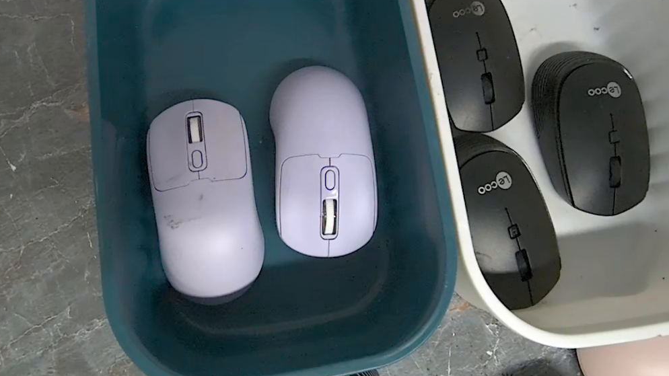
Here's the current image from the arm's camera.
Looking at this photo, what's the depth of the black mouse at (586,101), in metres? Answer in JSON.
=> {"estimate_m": 0.268}
